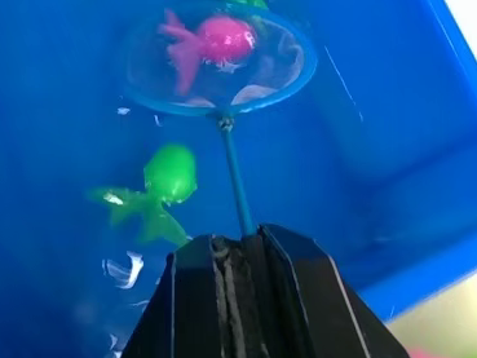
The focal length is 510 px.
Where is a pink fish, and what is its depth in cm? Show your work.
Position in the image: (224, 39)
Opposite edges: (168, 55), (253, 31)
Span in pixels = sqrt((253 - 168)**2 + (55 - 31)**2) = 88 px
True span ~ 3.7 cm
Depth = focal length * true span / span in pixels = 510 * 3.7 / 88 = 21.4 cm
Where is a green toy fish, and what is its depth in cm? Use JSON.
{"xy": [169, 173], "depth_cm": 18.2}
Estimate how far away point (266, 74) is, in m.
0.199
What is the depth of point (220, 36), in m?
0.204
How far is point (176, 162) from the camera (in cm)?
18.4
